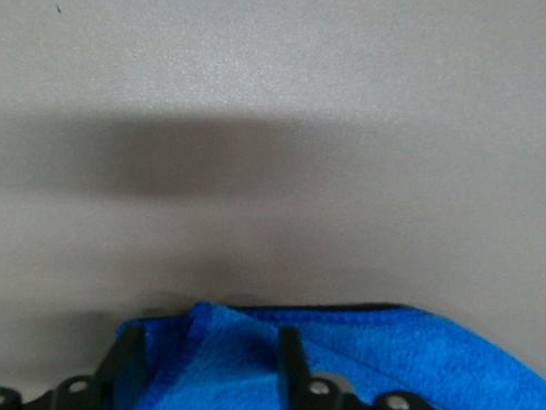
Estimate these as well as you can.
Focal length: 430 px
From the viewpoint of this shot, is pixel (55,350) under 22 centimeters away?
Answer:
yep
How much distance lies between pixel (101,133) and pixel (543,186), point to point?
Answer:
17.4 centimeters
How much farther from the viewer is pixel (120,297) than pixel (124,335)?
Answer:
2.2 centimeters
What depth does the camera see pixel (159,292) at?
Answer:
16.9 centimeters
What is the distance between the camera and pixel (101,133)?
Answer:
15.5 centimeters
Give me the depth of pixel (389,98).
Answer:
16.5 centimeters
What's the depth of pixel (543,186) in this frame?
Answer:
17.9 centimeters
